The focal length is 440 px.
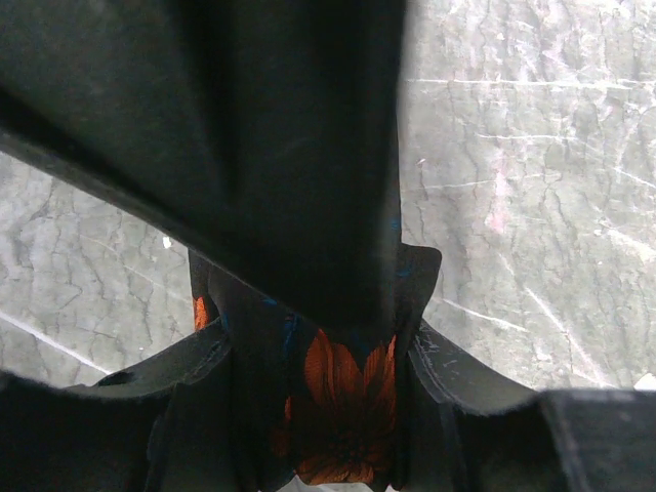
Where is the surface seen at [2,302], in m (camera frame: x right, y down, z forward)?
(-0.115, 0.020, 0.160)

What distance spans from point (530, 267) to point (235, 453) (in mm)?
119

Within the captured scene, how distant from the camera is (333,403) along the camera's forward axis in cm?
9.4

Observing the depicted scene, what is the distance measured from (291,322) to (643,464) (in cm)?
7.3

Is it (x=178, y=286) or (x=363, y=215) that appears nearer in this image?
(x=363, y=215)

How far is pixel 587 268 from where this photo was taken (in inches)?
6.28

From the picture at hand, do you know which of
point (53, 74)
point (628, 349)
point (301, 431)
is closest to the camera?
point (53, 74)

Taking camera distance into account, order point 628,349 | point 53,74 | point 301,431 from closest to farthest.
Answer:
point 53,74
point 301,431
point 628,349

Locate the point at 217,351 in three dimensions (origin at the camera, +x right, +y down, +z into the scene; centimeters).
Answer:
(-2.3, 2.2, 9.3)

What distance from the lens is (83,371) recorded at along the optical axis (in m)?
0.16

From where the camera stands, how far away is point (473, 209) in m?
0.16

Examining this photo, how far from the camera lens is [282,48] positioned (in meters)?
0.05

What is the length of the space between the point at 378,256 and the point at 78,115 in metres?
0.04

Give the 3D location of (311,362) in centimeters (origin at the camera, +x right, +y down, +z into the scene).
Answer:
(-0.3, 2.5, 9.4)

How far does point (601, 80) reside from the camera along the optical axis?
17.1cm

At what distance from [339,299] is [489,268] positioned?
0.10 m

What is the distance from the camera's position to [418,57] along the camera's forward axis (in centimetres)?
17.3

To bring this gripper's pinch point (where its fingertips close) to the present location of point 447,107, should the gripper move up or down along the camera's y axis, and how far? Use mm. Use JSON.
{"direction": "up", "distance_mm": 72}

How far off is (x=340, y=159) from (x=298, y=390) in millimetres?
56

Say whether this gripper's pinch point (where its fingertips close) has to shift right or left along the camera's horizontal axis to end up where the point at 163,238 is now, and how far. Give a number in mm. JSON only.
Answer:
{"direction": "left", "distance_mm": 61}

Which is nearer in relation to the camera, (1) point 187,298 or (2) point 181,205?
(2) point 181,205

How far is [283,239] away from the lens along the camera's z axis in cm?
6.8

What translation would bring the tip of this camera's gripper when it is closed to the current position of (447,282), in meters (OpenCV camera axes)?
(0.042, -0.005, 0.010)

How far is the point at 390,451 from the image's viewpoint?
0.315 ft

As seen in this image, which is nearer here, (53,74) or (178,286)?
(53,74)

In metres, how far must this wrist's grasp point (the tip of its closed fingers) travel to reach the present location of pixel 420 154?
0.07

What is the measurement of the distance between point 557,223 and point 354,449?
117 millimetres
